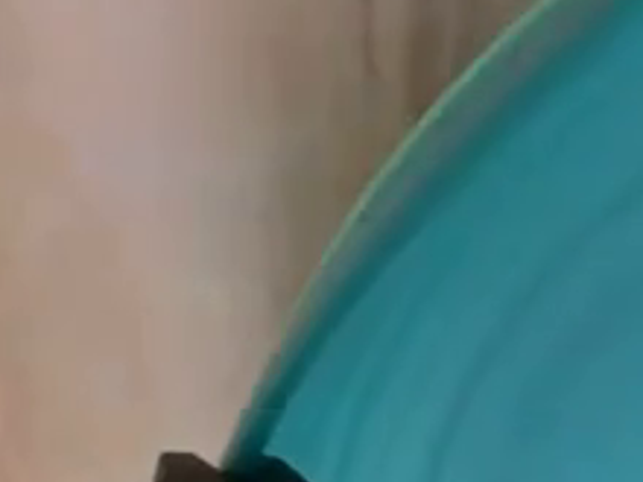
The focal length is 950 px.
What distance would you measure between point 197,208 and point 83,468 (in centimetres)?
6.8

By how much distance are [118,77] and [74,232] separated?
0.100ft

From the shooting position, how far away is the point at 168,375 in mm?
184

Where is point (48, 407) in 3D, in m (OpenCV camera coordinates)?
(-0.056, 0.034, 0.187)

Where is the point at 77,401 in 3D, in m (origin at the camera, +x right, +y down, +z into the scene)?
(-0.049, 0.033, 0.186)

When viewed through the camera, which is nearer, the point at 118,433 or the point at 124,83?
the point at 124,83

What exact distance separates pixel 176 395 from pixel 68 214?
0.145 ft

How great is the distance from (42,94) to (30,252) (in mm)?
31

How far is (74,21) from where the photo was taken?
5.90 inches

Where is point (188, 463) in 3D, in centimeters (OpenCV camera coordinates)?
(-1.4, 2.4, 10.0)

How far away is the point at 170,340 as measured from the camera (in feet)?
0.590

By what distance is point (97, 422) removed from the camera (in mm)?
189

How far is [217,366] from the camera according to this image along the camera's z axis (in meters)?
0.183

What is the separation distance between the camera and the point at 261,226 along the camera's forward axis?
0.169 metres

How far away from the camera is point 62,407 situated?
0.187 m

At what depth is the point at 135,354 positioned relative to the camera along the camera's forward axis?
181mm

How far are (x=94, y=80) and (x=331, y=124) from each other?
0.129ft

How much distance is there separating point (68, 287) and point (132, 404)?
0.030 metres

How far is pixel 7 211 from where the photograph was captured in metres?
0.165

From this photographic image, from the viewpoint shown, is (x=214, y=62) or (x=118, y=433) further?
(x=118, y=433)
